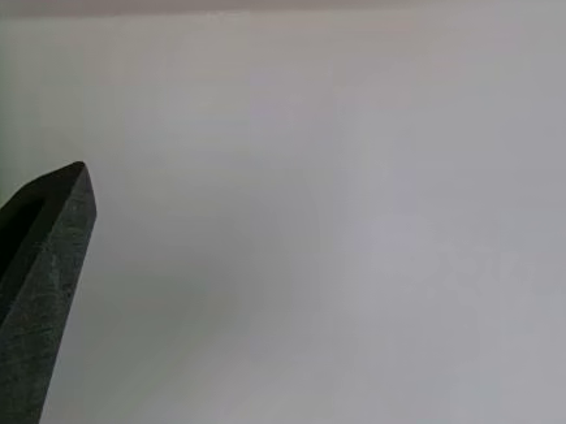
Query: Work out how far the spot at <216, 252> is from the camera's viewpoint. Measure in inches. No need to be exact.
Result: Around 14 in
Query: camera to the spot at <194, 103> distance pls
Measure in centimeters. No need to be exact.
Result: Around 38 cm
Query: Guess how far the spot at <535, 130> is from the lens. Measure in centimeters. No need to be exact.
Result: Around 38 cm
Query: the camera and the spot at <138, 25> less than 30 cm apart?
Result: No
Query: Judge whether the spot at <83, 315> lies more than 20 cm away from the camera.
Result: Yes
